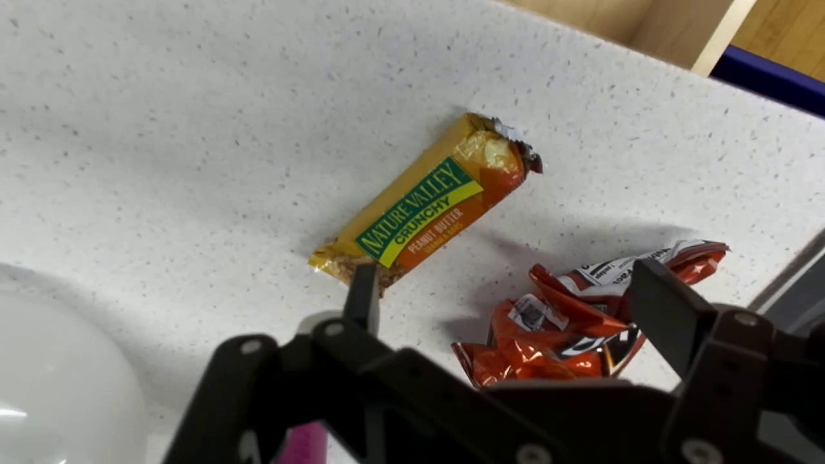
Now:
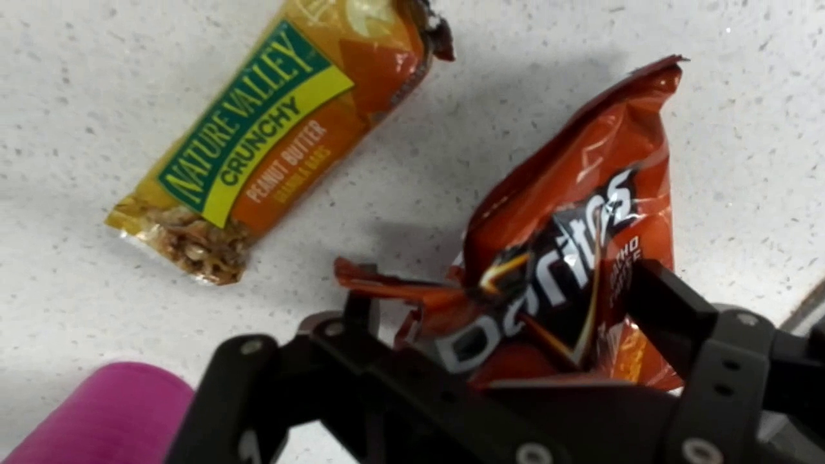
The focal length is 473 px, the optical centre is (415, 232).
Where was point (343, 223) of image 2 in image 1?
[450, 261]
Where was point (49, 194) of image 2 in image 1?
[257, 241]
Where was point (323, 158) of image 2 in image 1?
[457, 228]
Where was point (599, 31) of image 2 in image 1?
[622, 155]
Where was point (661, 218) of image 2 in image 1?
hidden
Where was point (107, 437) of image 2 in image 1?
hidden
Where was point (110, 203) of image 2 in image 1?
[302, 249]
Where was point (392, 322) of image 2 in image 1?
[476, 325]
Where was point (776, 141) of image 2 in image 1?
[727, 217]
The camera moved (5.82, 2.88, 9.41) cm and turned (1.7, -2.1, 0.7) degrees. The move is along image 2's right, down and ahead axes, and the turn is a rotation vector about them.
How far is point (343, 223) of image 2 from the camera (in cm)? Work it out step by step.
Same point in image 1: (450, 261)
Lens distortion: small
Without the rotation = (450, 261) rotated by (-1.7, 2.1, -0.7) degrees = (468, 275)
Parallax in x = 468 − 343 = 125 px
Pixels from centre = 468 − 415 = 53 px
Depth = (focal length × move right − pixels from centre × move ahead) / parallax = (473 × 5.82 − 53 × 9.41) / 125 = (2752.86 − 498.73) / 125 = 2254.13 / 125 = 18.0 cm
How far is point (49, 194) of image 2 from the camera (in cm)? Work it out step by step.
Same point in image 1: (257, 241)
Lens distortion: small
Without the rotation = (257, 241) rotated by (-1.7, 2.1, -0.7) degrees = (276, 257)
Parallax in x = 276 − 49 = 227 px
Pixels from centre = 276 − 415 = -139 px
Depth = (focal length × move right − pixels from centre × move ahead) / parallax = (473 × 5.82 − (-139) × 9.41) / 227 = (2752.86 − (-1307.99)) / 227 = 4060.85 / 227 = 17.9 cm
